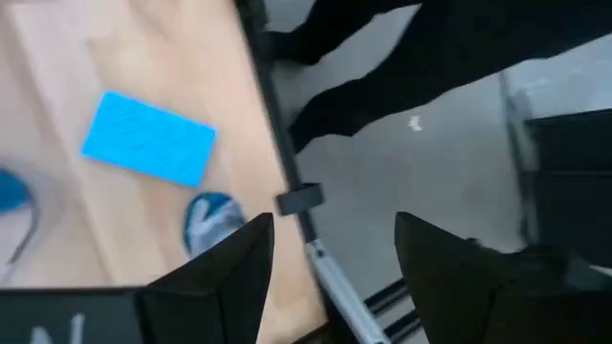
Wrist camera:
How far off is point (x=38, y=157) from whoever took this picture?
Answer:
26.7 centimeters
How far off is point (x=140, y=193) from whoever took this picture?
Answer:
30.3 centimeters
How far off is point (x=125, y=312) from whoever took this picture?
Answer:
3.5 centimeters
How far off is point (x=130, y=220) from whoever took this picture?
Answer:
29.9 centimeters
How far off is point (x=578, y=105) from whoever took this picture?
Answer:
224.9 centimeters
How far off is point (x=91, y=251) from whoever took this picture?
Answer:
28.5 centimeters
